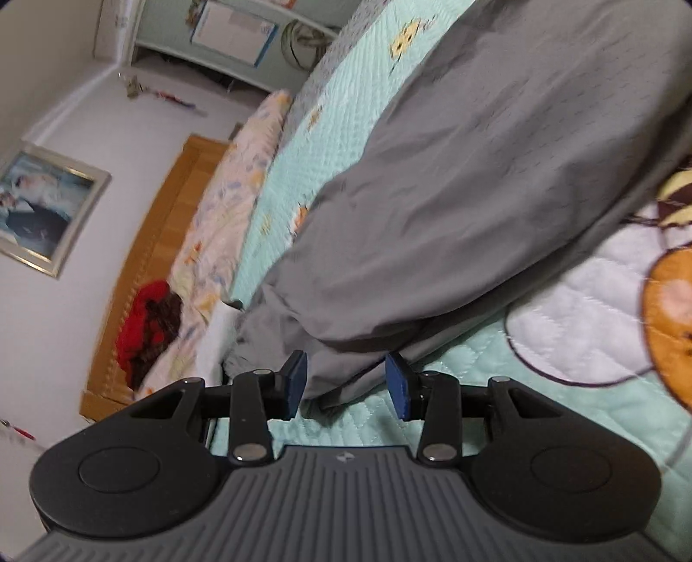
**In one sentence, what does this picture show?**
A black gripper with blue-lined fingertips is held close to a grey garment lying on a mint-green quilt with cartoon designs.

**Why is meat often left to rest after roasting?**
Resting helps the meat hold on to its juices when it is cut.

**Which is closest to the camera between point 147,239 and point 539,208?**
Point 539,208

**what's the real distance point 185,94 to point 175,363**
227.0 cm

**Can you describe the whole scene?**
A grey piece of clothing is spread over a bed with a mint-green quilt, and a black gripper with two fingers reaches in from the bottom. Behind it are floral fabric, a wooden headboard and a red and dark cloth. The view is tilted, with a framed picture on a pale wall at the left and pale shelving at the top.

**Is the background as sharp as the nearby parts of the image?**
No, the background looks softer and blurrier than the nearby parts.

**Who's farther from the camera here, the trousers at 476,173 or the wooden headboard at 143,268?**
The wooden headboard

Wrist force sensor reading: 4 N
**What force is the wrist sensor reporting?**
The wrist sensor is reporting 4 N.

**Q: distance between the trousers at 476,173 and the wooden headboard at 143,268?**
160.0 cm

